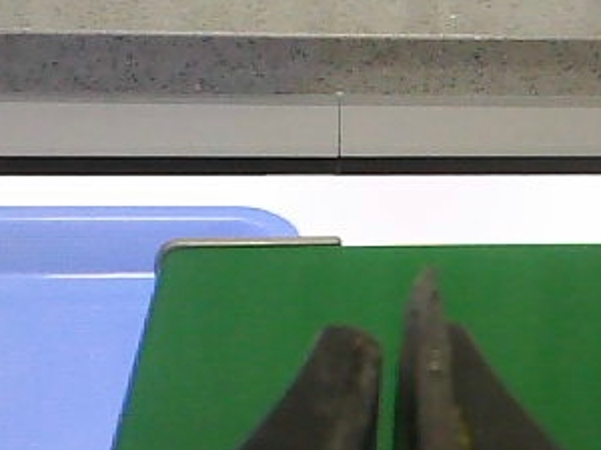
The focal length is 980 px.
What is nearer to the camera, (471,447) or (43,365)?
(471,447)

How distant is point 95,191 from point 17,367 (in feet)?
0.51

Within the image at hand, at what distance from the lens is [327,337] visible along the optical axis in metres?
0.11

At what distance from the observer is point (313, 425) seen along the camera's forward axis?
9.2 centimetres

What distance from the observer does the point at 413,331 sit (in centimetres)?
11.9

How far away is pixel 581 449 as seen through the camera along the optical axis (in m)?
0.33

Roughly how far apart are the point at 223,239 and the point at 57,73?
208 mm

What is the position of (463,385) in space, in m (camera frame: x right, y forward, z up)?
(0.016, 0.097, -0.016)

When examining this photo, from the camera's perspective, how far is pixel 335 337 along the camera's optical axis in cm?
11.3

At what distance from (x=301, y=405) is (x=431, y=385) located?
1.3cm

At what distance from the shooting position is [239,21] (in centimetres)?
58.9

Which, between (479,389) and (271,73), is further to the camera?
(271,73)

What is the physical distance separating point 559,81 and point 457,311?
23.9 centimetres

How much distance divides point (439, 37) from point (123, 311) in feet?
0.78

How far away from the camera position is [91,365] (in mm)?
469

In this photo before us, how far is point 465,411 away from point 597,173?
0.55 metres

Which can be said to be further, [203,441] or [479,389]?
[203,441]

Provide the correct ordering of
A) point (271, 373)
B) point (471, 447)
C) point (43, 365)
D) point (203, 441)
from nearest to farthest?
point (471, 447)
point (203, 441)
point (271, 373)
point (43, 365)

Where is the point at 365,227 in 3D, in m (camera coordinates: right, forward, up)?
(0.038, 0.571, -0.001)

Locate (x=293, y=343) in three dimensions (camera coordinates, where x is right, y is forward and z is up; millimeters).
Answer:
(-2, 384, -45)

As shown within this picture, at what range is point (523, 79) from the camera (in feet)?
1.90

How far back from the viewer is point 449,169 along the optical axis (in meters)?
0.62

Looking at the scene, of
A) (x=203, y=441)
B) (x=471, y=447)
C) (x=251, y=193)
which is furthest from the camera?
(x=251, y=193)
